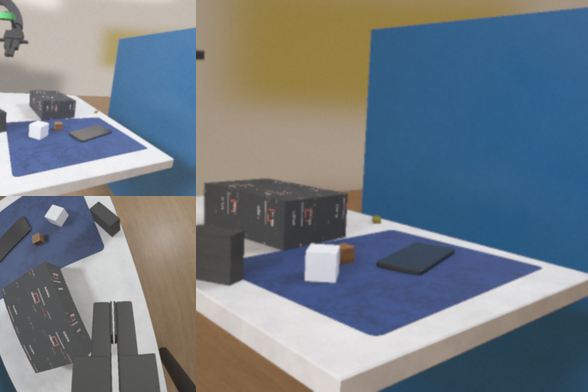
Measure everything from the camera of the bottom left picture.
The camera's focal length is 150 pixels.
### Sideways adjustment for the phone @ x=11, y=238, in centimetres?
31.2 cm left

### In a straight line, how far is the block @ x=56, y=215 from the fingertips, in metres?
Approx. 0.334 m

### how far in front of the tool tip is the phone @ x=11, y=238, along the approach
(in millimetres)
Approx. 317 mm

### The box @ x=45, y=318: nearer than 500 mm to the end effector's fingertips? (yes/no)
Yes

